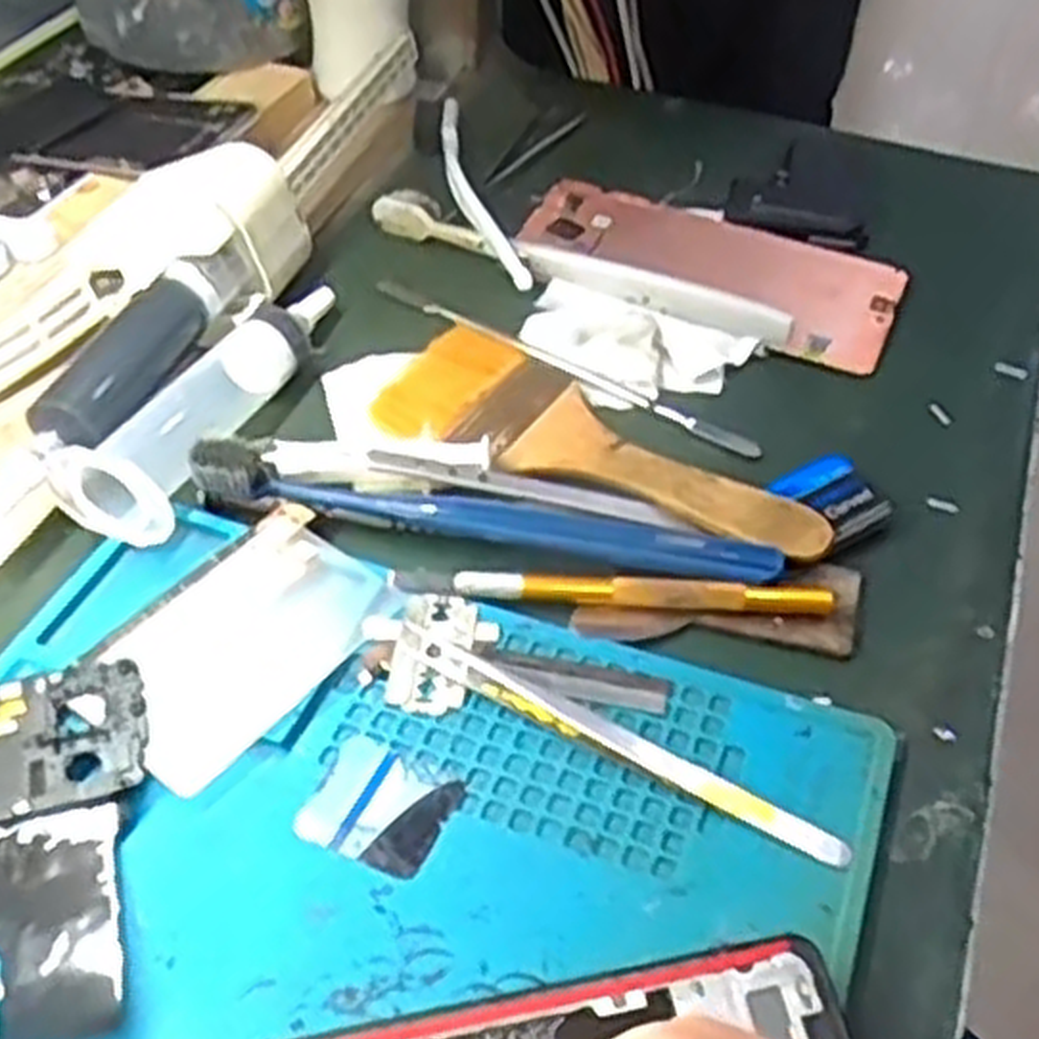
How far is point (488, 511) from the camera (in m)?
0.363
